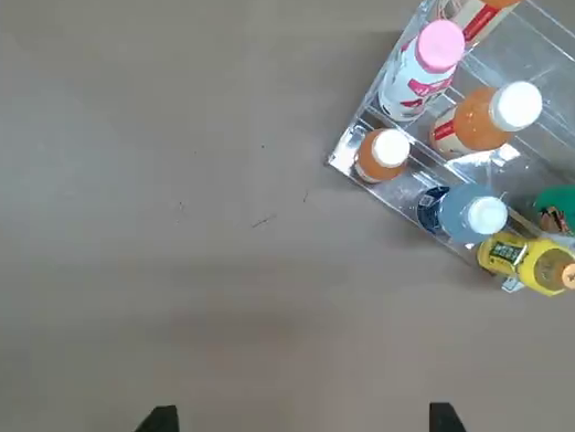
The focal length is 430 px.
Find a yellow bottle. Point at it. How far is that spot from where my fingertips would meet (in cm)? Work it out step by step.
Where the fingertips would meet: pixel (308, 407), depth ≈ 15.6 cm
Yellow bottle: pixel (546, 266), depth ≈ 48.7 cm
Forward = object depth - fingertip depth = 48.7 - 15.6 = 33.1 cm
Right of the fingertips ≈ 25.5 cm
Down from the fingertips ≈ -4.3 cm
Total distance = sqrt(forward^2 + right^2 + down^2) = sqrt(33.1^2 + 25.5^2 + (-4.3)^2) = 42.0 cm
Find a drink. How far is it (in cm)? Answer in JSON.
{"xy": [486, 119], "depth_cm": 38.7}
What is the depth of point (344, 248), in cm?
67.0
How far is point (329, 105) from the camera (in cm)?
64.2
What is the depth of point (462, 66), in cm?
45.2
